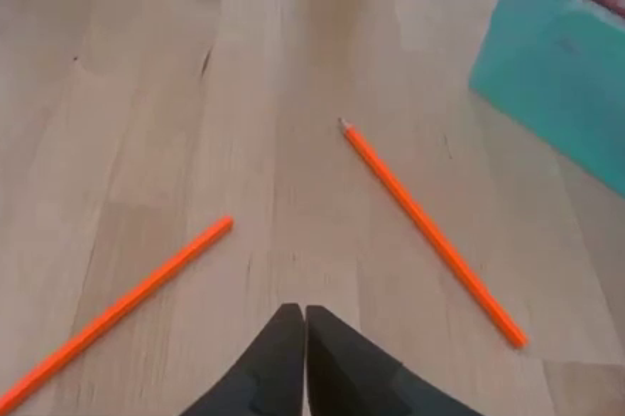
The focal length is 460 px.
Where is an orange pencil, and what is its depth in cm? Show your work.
Pixel: (424, 222)
Edge pixels: (340, 119), (523, 345)
Span in the image = √((523 − 340)² + (345 − 119)²) = 291 px
Actual span ≈ 17.2 cm
Distance = focal length × actual span ÷ span in the image = 460 × 17.2 ÷ 291 = 27.2 cm
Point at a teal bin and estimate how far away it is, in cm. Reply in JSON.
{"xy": [610, 92], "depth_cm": 26.9}
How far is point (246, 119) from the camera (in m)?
0.300
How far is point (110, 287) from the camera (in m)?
0.233
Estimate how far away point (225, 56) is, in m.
0.332
